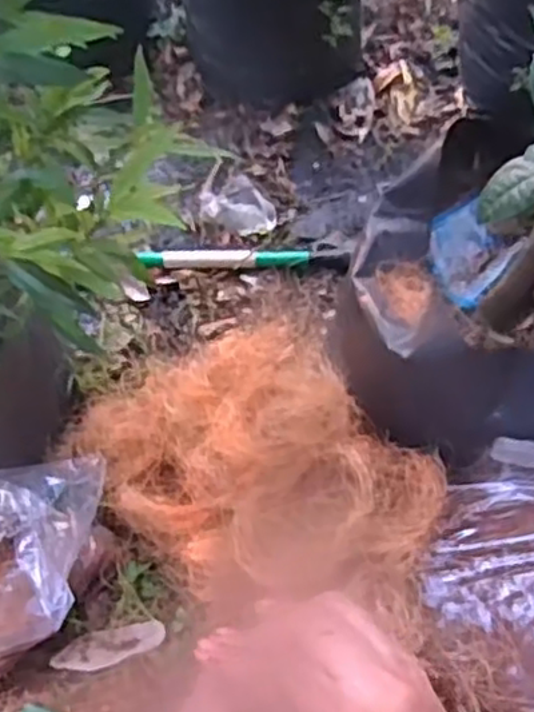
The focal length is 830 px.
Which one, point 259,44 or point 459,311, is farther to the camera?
point 259,44

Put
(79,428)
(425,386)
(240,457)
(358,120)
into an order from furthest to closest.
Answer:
(358,120), (79,428), (240,457), (425,386)

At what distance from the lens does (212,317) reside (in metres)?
1.11

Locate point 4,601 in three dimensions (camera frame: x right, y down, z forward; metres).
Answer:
(-0.258, 0.242, 0.787)

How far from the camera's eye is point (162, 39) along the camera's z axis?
133.5cm

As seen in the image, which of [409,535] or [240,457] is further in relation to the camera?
[240,457]

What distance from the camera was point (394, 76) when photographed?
1346mm

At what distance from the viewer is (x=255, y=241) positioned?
3.872 feet

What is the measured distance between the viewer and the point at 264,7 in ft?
3.98

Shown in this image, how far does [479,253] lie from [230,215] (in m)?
0.41

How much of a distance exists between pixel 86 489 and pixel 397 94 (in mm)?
807

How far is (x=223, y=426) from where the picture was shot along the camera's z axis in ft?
2.78

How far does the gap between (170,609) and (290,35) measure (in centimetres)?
82.8

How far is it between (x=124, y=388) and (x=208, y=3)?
594mm

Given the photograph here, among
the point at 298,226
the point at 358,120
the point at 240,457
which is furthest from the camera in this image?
the point at 358,120

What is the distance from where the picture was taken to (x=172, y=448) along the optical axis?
0.89 metres

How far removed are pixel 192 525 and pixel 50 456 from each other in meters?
0.20

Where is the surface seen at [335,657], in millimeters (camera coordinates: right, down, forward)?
(27, 119, 315)

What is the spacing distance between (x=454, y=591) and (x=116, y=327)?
0.55 metres

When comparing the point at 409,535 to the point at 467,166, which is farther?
the point at 467,166

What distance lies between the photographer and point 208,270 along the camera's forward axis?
3.763 ft

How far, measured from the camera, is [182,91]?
135.0 centimetres

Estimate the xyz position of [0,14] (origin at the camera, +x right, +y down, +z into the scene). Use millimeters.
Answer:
(-151, -190, 502)
